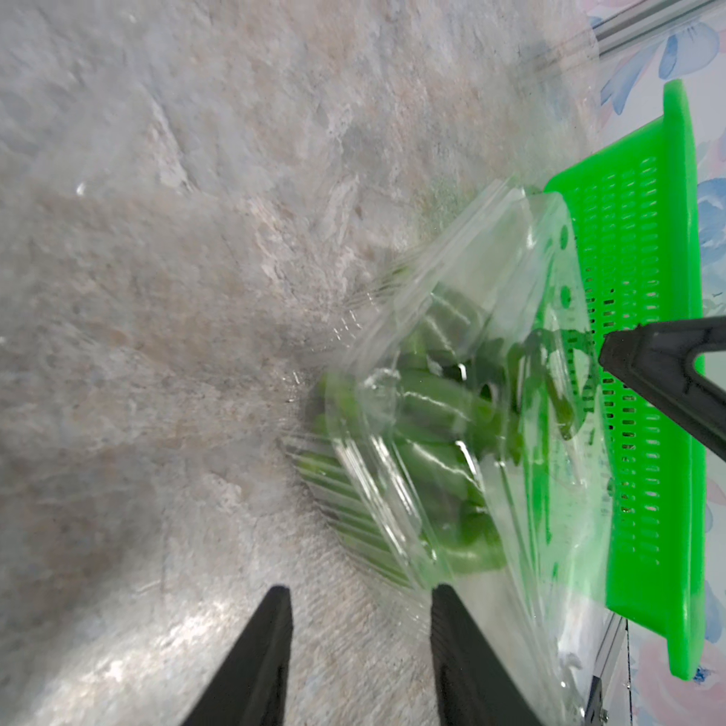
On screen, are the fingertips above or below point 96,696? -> Above.
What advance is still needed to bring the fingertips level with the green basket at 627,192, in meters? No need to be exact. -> 0.23 m.
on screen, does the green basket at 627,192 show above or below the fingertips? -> Above.
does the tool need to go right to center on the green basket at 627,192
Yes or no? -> Yes.
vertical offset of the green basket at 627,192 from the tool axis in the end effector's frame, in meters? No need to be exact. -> Up: 0.06 m.
